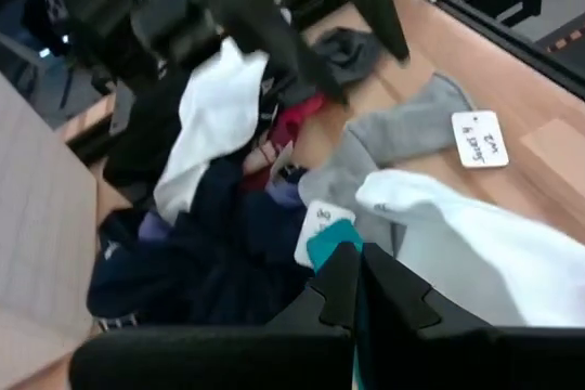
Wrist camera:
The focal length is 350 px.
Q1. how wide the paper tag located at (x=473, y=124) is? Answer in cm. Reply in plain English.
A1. In reality, the paper tag located at (x=473, y=124) is 3.4 centimeters wide.

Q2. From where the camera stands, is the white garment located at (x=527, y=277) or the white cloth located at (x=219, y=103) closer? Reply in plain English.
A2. Checking the white garment located at (x=527, y=277) against the white cloth located at (x=219, y=103), the one with less depth is the white garment.

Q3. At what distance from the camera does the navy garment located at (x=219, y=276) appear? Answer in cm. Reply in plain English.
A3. The camera is separated from the navy garment located at (x=219, y=276) by 23.2 centimeters.

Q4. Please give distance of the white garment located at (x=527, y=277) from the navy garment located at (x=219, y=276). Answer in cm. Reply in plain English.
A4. In the real scene, the white garment located at (x=527, y=277) and the navy garment located at (x=219, y=276) are separated by 18.1 centimeters, point to point.

